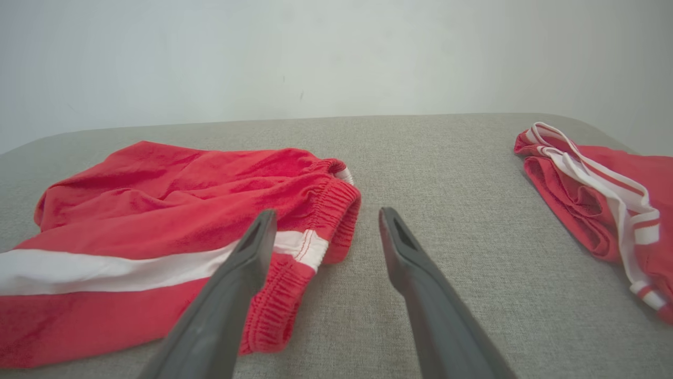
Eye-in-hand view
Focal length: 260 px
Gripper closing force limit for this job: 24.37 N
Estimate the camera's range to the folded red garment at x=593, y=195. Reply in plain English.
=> The folded red garment at x=593, y=195 is at a depth of 18.6 cm.
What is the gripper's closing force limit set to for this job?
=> 24.37 N
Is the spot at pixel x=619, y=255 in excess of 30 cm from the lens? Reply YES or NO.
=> NO
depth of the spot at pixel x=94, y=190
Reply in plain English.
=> The z-distance from the camera to the spot at pixel x=94, y=190 is 22.7 cm.
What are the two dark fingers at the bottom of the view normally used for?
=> They are normally used for gripping and picking things up.
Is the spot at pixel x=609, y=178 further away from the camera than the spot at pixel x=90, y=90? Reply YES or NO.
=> NO
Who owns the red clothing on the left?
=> The photo can't tell us who owns it.
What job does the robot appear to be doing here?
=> Handling or folding clothes, it seems.
